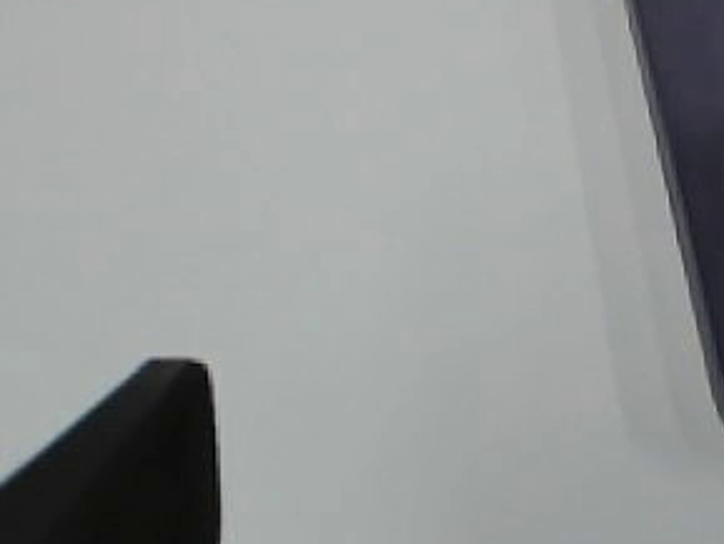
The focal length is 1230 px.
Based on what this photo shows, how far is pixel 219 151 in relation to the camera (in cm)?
50.0

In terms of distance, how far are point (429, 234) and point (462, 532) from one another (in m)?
0.115

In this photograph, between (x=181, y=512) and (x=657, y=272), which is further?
(x=657, y=272)

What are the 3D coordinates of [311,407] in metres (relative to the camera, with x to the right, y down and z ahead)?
(-0.016, 0.044, 0.427)

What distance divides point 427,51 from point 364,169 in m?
0.066

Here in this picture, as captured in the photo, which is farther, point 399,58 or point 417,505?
point 399,58

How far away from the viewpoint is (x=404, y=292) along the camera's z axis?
448 millimetres

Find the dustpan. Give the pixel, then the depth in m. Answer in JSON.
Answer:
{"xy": [722, 23], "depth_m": 0.496}

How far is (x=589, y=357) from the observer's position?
41.9 cm

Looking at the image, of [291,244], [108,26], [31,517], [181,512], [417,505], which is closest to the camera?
[31,517]

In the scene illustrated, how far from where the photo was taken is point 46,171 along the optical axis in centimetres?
50.8

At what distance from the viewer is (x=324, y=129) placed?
49.8cm

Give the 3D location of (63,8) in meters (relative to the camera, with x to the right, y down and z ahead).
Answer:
(-0.132, -0.118, 0.563)

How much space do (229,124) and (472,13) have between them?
113mm

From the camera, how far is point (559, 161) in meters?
0.469

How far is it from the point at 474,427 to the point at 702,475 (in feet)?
0.244

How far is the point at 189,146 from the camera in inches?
19.86

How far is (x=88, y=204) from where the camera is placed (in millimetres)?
495
